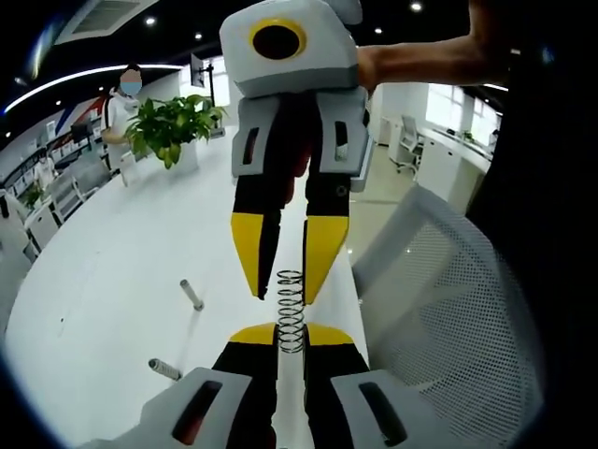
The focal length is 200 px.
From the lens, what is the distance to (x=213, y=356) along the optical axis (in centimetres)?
19.3

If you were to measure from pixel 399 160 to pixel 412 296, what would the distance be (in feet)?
11.02

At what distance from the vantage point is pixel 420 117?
3.60 meters

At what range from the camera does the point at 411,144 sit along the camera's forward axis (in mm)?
2378

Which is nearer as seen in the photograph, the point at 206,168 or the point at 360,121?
the point at 360,121

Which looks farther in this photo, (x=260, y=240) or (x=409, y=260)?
(x=409, y=260)

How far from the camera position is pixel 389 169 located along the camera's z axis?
277.9 centimetres

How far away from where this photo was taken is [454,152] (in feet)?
4.81

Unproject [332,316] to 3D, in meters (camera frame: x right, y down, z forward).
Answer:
(0.050, 0.111, 0.243)

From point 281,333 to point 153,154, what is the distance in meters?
1.49

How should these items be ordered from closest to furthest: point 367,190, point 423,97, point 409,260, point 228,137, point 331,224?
point 331,224 → point 409,260 → point 228,137 → point 367,190 → point 423,97

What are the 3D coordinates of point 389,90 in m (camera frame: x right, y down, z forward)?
(2.218, -3.326, 3.325)

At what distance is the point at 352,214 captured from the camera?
181.0 centimetres

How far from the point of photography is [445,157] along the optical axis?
164.4cm

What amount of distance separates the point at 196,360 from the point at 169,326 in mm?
69

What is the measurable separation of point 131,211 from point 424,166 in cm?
288.1

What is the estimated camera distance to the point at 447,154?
1.60m

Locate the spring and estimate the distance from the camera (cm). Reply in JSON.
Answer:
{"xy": [291, 310], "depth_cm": 11.9}
